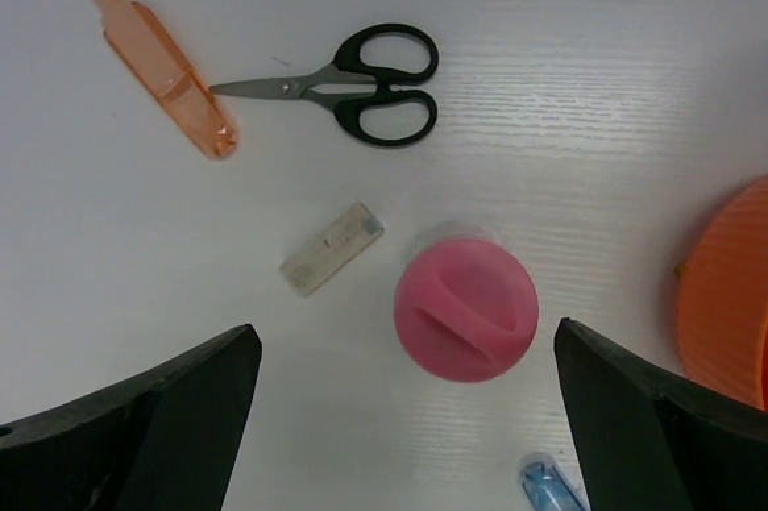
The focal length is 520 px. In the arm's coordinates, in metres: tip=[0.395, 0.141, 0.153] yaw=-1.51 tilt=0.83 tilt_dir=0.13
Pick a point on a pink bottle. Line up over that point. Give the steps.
Pink bottle: pixel (466, 302)
Spot straight below the gripper: (405, 334)
Error right in the picture ≈ 0.018 m
Error up in the picture ≈ 0.010 m
Picture right, in the arm's axes = (cos(yaw), sin(yaw)) = (cos(-1.51), sin(-1.51)) = (0.061, -0.998)
Picture up, in the arm's axes = (-sin(yaw), cos(yaw)) = (0.998, 0.061)
Move = error right × picture right + error up × picture up = 0.018 × (0.061, -0.998) + 0.010 × (0.998, 0.061) = (0.011, -0.017) m
Target = tip + move = (0.395, 0.141) + (0.011, -0.017) = (0.406, 0.124) m
Distance to move = √(0.011² + (-0.017)²) = 0.02025 m
Lined up before the move (within 0.02 m)? 0.02025 ≥ 0.02, so no
